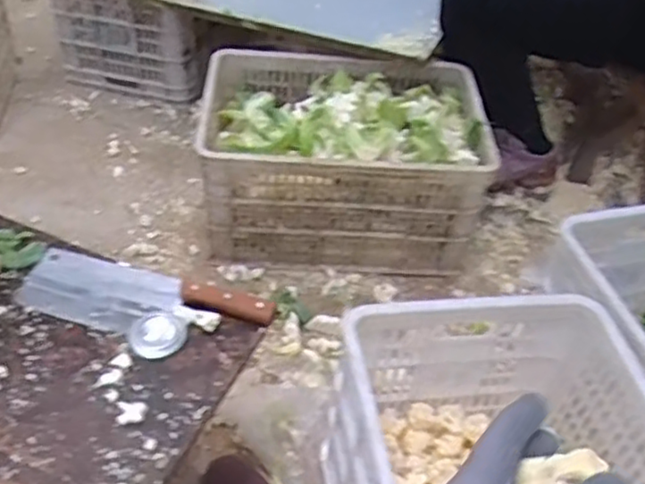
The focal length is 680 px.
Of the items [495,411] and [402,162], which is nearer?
[495,411]

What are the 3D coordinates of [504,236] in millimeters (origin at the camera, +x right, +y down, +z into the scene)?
(397, -13, 1492)

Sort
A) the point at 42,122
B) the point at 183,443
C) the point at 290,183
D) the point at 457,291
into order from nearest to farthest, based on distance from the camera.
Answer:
the point at 183,443
the point at 290,183
the point at 457,291
the point at 42,122

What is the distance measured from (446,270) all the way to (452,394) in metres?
0.38

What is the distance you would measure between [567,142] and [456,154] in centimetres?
65.2

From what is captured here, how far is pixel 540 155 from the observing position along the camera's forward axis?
5.165 ft

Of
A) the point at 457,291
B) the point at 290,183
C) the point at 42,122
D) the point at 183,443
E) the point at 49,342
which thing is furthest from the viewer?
the point at 42,122

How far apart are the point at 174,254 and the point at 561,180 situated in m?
0.95

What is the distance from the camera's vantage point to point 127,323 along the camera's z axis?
0.82 m

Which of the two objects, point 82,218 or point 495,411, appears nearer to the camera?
point 495,411

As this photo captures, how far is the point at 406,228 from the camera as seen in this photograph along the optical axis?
1292 mm

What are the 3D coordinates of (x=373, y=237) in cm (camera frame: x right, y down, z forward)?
(9.9, -0.8, 131.4)

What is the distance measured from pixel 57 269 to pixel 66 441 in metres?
0.25

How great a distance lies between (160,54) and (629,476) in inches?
54.99

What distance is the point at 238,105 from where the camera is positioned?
56.59 inches

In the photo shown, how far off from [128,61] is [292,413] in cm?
109.0

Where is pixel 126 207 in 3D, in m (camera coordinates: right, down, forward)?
(-0.415, -0.073, 1.447)

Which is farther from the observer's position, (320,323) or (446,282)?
(446,282)

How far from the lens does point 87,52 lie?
173.8 cm

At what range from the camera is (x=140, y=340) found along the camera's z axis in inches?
31.50

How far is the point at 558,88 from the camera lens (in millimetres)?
2136

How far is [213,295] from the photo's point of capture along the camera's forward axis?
0.84 meters

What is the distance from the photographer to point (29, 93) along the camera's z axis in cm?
176.1
